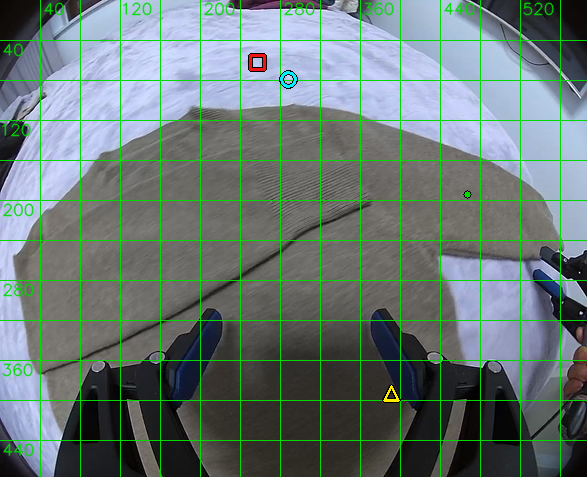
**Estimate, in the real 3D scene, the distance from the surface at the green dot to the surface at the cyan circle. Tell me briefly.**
Roughly 9.8 in in a straight line.

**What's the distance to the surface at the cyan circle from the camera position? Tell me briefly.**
8.7 in, roughly.

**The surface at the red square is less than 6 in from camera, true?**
No.

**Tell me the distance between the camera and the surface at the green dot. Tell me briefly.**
Close to 7.4 in.

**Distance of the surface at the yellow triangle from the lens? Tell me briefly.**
Depth: 4.9 in.

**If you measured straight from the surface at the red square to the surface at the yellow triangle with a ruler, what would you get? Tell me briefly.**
They're about 15.2 in apart.

